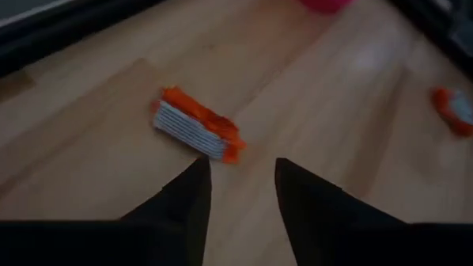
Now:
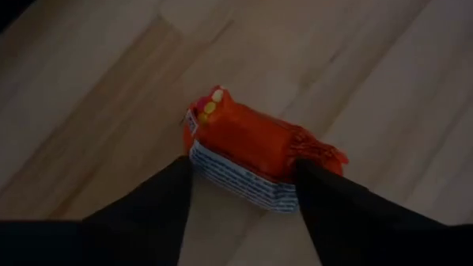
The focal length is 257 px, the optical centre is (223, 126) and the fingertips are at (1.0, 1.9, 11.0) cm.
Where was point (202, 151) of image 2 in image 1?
[165, 106]
